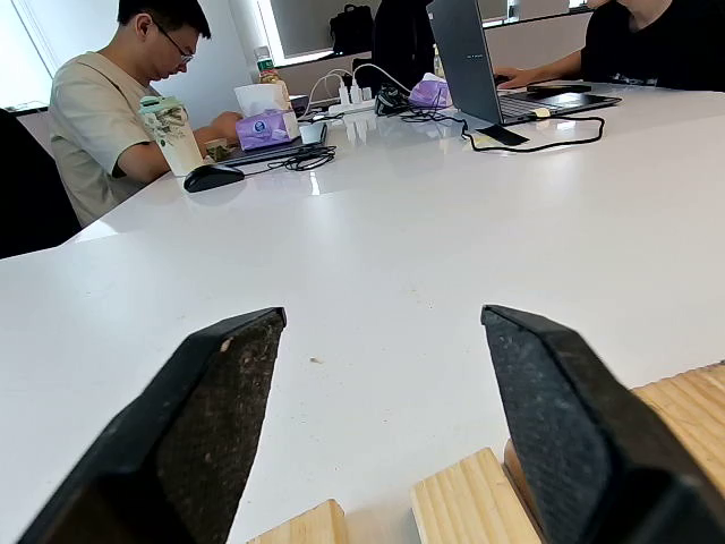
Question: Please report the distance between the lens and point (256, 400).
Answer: ~8.1 cm

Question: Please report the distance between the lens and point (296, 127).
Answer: ~85.6 cm

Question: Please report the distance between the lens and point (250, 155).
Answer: ~80.8 cm

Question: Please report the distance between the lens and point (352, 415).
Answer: ~17.9 cm

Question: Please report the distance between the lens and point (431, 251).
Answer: ~31.8 cm

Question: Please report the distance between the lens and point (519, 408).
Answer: ~7.7 cm

